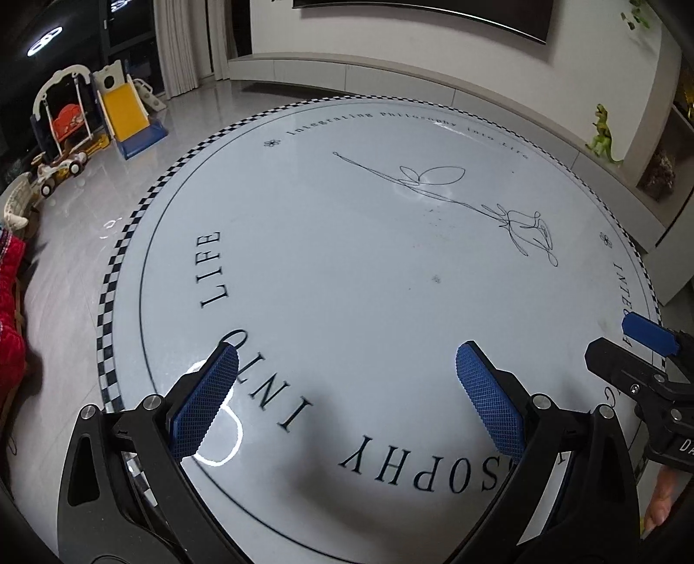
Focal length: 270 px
Find the distance between the round white mat at pixel (347, 242) and the camera.
(A) 48.2 cm
(B) 23.1 cm
(B)
What's the distance from my viewpoint to the low white cabinet at pixel (390, 73)?
(A) 51.1 cm
(B) 111.0 cm
(B)
Estimate how far from the lens the spot at (542, 88) is.
(A) 43.9 cm
(B) 330.8 cm
(C) 168.7 cm
(D) 86.0 cm
(D)
Which is more close to camera, the spot at (375, 125) or the spot at (409, 308)?
(A) the spot at (375, 125)
(B) the spot at (409, 308)
(B)
I want to know how far the spot at (282, 268) is from the camera.
(A) 21.1 cm
(B) 12.2 cm
(A)
Compute the depth of the spot at (405, 108) in camera coordinates.
(A) 47.2 cm
(B) 85.3 cm
(A)
What's the camera's distance to the spot at (461, 85)?
(A) 66.1 cm
(B) 100.1 cm
(B)
how far is it the round white mat at pixel (347, 242) to the low white cabinet at pixel (390, 73)
(A) 252.5 cm
(B) 138.0 cm
(B)
